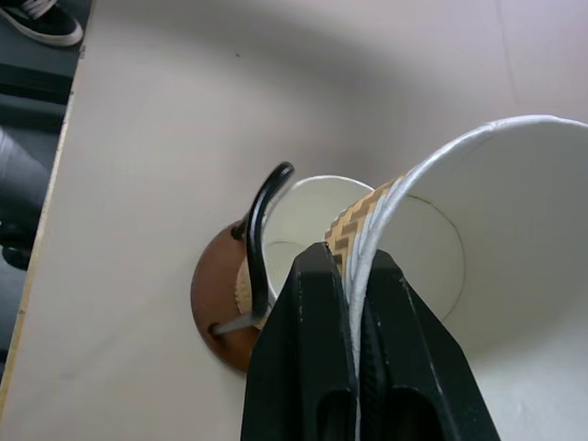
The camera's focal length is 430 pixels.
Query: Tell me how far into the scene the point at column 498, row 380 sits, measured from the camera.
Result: 13.0 centimeters
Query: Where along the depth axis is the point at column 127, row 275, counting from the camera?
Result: 26.1 centimeters
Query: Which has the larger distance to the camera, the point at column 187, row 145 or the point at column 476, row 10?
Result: the point at column 476, row 10
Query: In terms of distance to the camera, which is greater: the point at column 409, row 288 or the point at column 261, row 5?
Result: the point at column 261, row 5
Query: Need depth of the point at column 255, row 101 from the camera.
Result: 33.0 centimeters
